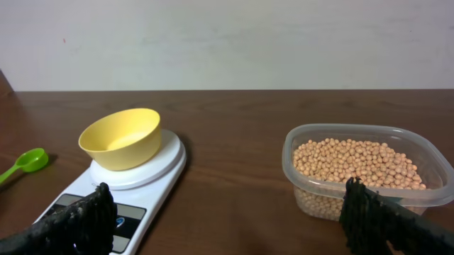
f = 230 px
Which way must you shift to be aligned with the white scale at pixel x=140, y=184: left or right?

left

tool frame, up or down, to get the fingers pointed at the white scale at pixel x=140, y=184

down

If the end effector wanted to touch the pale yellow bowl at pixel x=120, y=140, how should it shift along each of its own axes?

left 6.9 in, down 4.3 in and forward 10.4 in

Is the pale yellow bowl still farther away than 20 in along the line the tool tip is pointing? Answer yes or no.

no

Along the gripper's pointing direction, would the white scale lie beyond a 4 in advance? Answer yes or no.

yes

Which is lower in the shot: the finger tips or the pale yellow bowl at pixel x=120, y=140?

the finger tips

